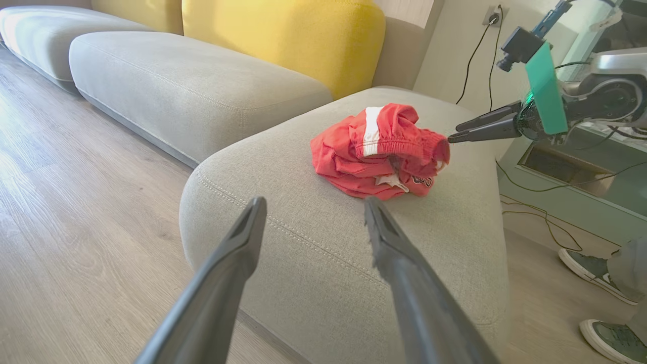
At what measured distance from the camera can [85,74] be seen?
1038 mm

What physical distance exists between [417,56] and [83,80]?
153.3cm

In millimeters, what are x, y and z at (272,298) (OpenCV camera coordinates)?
(-74, 188, 376)

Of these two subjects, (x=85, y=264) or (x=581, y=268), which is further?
(x=581, y=268)

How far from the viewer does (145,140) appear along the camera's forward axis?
107.3 centimetres

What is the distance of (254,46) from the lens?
1223 mm

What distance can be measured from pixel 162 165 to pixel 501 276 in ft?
3.542

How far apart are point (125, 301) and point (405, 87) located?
1305mm

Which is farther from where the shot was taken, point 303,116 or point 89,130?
point 89,130

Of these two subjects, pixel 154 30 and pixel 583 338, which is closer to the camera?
pixel 583 338

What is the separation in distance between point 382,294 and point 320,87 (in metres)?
0.881

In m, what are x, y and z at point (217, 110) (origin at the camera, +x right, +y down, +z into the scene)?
(-0.296, -0.183, 0.705)

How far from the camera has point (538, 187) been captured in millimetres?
1167

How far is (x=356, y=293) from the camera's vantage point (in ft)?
1.010

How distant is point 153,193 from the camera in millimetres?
820

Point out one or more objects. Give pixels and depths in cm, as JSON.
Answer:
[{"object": "yellow back cushion", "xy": [283, 40], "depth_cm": 113.0}, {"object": "clothing", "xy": [379, 151], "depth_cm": 31.6}]

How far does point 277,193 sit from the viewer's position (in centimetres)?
38.5

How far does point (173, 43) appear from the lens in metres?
1.091
